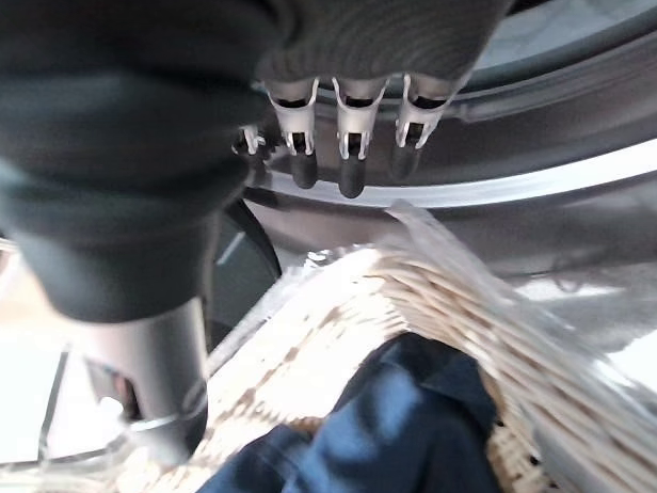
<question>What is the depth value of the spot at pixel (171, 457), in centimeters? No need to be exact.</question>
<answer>It's 8 centimeters away.</answer>
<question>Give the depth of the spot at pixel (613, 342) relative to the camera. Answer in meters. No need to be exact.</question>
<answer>It's 0.19 meters away.</answer>
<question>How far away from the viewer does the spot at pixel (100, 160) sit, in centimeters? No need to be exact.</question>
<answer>That's 5 centimeters.</answer>
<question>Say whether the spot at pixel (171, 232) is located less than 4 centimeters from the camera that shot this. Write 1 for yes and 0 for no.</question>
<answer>0</answer>
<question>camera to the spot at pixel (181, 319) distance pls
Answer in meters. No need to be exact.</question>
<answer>Maybe 0.07 meters.</answer>
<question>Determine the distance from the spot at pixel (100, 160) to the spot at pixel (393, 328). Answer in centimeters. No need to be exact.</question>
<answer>Just about 18 centimeters.</answer>
